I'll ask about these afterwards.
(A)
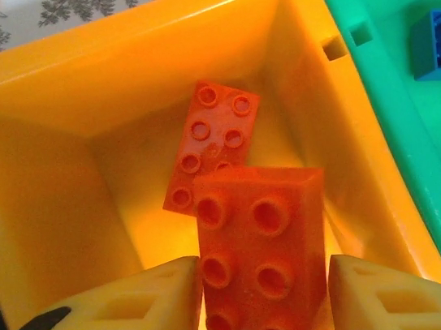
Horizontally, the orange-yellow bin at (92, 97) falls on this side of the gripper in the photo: left
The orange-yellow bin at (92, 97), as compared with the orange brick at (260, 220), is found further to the left in the image.
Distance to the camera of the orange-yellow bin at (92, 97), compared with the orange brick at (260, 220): farther.
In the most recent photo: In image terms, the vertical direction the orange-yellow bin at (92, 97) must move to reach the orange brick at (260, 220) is down.
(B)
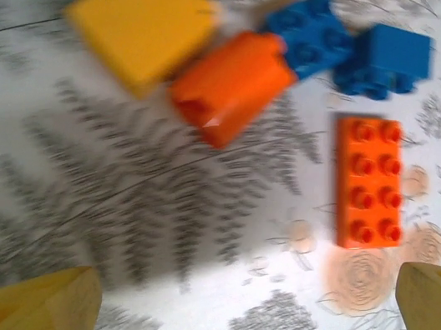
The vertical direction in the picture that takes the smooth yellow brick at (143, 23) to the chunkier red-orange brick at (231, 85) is down.
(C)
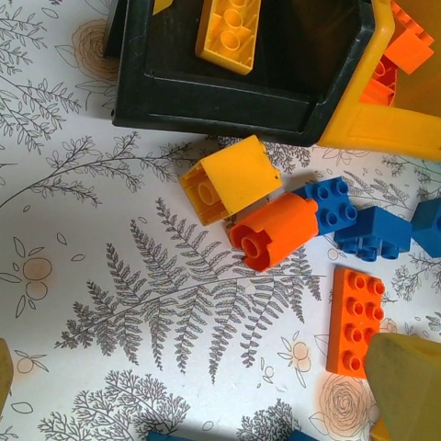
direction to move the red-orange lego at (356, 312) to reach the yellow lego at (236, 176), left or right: left
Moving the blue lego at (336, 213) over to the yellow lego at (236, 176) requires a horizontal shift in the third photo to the left.
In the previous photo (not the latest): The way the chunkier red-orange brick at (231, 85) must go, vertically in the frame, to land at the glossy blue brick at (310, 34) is up.
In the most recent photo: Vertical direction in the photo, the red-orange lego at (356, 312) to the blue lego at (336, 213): up.
